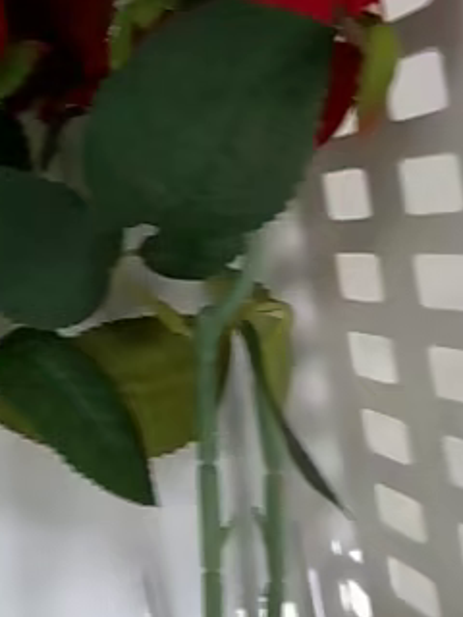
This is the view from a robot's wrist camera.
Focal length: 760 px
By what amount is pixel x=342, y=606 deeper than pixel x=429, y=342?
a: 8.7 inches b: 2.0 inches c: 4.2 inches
b
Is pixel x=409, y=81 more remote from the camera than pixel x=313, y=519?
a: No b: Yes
a
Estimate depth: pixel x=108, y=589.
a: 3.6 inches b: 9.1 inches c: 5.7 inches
b
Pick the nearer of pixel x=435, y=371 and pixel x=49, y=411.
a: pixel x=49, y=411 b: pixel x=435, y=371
a
